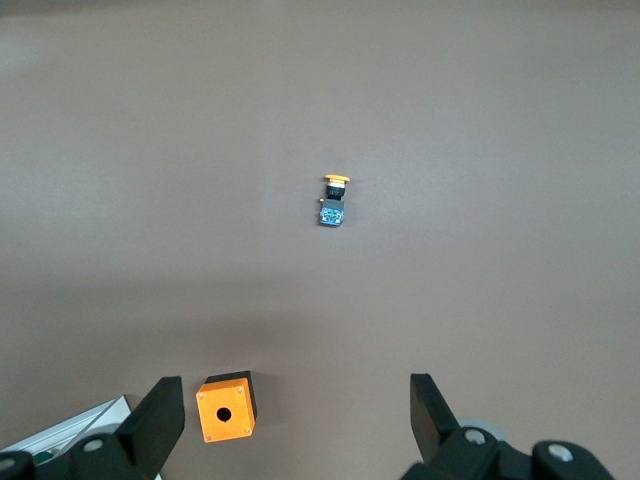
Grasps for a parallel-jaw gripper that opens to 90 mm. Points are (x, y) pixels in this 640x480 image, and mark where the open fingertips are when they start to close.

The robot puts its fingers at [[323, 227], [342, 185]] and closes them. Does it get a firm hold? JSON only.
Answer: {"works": false, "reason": "finger_hits_object"}

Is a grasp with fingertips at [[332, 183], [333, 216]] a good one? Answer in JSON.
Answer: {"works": false, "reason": "too_narrow"}

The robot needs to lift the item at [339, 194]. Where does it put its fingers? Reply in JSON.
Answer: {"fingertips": [[316, 198], [349, 202]]}

